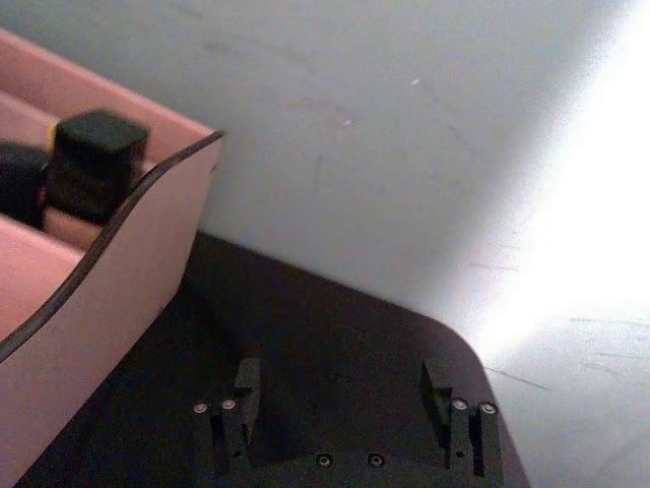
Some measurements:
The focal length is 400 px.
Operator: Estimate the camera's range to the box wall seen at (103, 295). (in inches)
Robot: 7.1 in
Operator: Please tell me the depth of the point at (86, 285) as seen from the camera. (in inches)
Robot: 6.3 in
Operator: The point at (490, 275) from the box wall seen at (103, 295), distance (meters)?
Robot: 0.357 m
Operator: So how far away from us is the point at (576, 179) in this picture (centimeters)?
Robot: 35.6 cm
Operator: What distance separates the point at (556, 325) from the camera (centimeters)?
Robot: 44.1 cm
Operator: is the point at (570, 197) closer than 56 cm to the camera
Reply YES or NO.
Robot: YES
